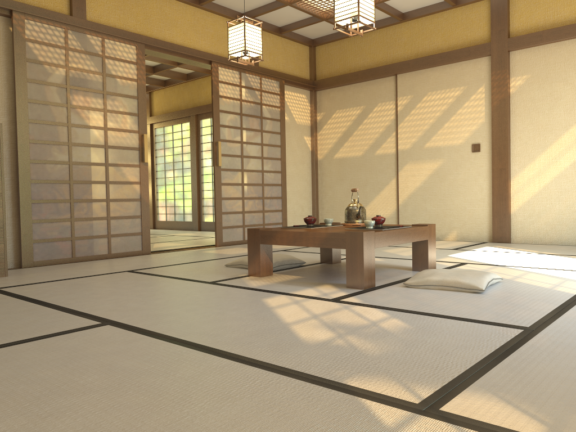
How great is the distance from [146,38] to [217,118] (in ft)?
4.01

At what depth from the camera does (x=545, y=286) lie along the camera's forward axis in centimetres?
299

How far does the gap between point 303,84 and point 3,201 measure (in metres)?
4.66

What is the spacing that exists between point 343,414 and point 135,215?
4.41 metres

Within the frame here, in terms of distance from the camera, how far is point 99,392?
4.78 feet

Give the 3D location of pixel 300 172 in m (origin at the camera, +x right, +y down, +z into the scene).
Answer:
(0.19, -0.65, 7.49)

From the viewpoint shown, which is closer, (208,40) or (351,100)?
(208,40)

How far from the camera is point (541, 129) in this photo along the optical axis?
560cm

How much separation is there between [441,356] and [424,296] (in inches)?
42.7

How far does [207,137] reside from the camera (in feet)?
30.9

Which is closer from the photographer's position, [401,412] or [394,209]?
[401,412]

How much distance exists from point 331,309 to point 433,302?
22.1 inches

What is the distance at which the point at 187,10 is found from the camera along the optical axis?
5896 mm

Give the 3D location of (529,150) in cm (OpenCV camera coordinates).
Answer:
(275, -75, 569)

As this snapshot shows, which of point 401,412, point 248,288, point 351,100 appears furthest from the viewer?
point 351,100

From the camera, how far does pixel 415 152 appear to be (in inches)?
261

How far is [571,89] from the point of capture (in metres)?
5.39

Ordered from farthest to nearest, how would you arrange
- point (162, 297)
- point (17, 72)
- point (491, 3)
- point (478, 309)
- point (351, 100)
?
point (351, 100), point (491, 3), point (17, 72), point (162, 297), point (478, 309)

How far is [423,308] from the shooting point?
2472 mm

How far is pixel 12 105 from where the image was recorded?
446cm

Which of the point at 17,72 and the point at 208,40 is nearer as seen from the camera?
the point at 17,72

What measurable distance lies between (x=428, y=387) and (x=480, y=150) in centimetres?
516

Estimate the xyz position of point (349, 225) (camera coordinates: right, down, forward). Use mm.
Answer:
(483, 77, 3911)
